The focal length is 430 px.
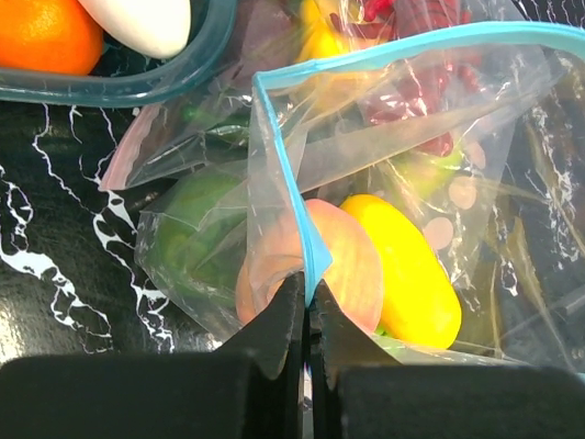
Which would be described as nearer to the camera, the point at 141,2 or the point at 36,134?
the point at 141,2

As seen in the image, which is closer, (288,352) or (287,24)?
(288,352)

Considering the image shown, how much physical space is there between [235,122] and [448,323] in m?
0.18

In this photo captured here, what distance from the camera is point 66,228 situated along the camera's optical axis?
28.5 centimetres

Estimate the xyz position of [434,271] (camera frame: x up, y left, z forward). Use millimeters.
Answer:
(-32, -87, 259)

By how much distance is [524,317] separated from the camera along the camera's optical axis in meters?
0.42

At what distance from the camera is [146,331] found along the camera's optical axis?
298mm

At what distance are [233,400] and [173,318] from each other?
0.940ft

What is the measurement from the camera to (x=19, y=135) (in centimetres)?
28.0

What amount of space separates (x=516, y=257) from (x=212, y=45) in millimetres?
352

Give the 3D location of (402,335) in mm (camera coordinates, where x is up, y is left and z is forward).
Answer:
(-71, -68, 259)

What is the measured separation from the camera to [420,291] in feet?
0.82

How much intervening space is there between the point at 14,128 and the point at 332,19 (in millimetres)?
221

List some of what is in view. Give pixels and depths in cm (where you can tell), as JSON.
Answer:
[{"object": "peach", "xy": [340, 249], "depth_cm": 20.0}, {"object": "teal zipper strip", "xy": [295, 200]}, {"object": "zip-top bag", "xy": [434, 148]}, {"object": "fake food", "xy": [375, 265], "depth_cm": 21.3}]

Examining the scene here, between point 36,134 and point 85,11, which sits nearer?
point 85,11

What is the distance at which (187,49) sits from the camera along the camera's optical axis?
0.798 ft

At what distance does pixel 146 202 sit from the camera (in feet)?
1.01

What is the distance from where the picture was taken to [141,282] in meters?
0.30
